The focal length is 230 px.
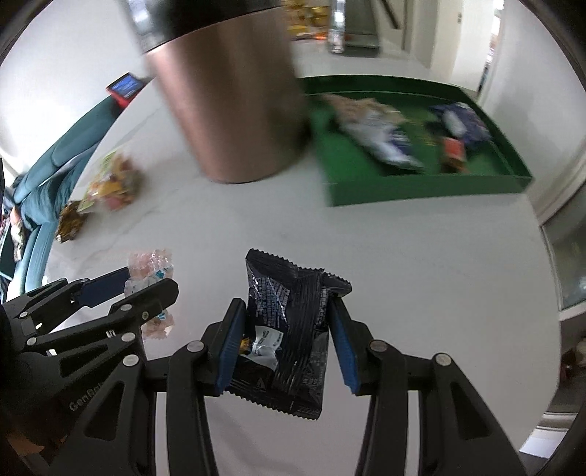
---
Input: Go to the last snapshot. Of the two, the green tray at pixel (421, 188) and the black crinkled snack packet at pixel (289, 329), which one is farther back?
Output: green tray
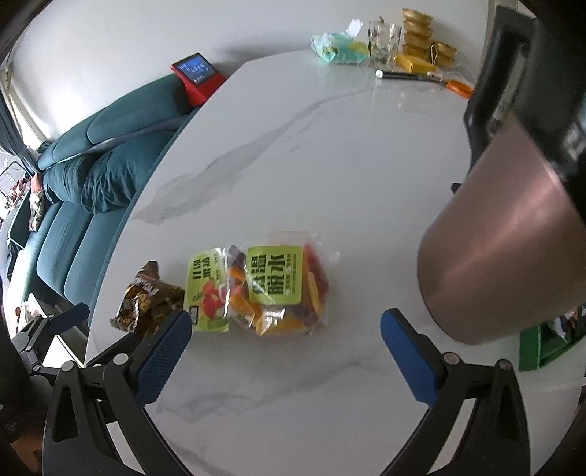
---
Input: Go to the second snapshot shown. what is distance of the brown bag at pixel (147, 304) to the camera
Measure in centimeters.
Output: 16.3
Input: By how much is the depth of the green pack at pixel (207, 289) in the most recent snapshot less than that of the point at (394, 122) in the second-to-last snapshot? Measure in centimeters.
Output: 4.7
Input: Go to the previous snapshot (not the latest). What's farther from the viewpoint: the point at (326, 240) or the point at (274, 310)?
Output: point at (326, 240)
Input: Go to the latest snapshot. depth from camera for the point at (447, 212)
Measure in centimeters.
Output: 14.7
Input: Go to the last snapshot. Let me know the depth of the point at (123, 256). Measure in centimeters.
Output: 24.6
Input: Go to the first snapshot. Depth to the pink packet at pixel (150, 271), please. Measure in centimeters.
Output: 14.4
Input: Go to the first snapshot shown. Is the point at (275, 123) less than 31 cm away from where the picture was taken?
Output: yes
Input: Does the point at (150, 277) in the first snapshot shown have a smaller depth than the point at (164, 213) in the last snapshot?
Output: yes
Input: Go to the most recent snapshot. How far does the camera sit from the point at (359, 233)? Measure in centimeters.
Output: 21.8
